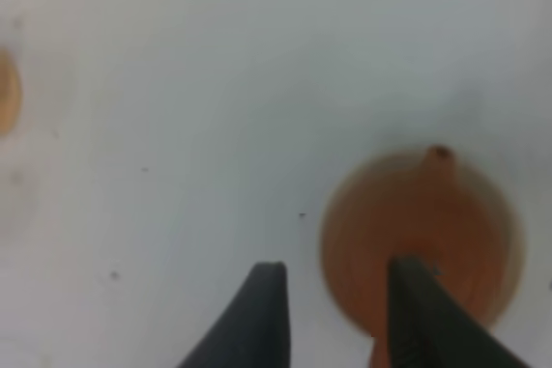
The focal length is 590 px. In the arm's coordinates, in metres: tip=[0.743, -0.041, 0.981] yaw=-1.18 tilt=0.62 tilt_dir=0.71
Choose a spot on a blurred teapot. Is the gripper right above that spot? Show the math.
Blurred teapot: at (426, 228)
Going straight down, the gripper lands at: (381, 261)
Offset right in the image ~ 0.023 m
Offset up in the image ~ 0.016 m
Image right, in the arm's axes = (cos(yaw), sin(yaw)) = (cos(-1.18), sin(-1.18)) = (0.381, -0.925)
Image up, in the arm's axes = (-sin(yaw), cos(yaw)) = (0.925, 0.381)
Move = offset right * image right + offset up * image up = 0.023 * (0.381, -0.925) + 0.016 * (0.925, 0.381) = (0.024, -0.015) m
Target = tip + move = (0.743, -0.041) + (0.024, -0.015) = (0.767, -0.056) m
Length of the move = sqrt(0.024**2 + (-0.015)**2) = 0.028 m
Lined up (within 0.02 m)? 0.028 >= 0.02, so no
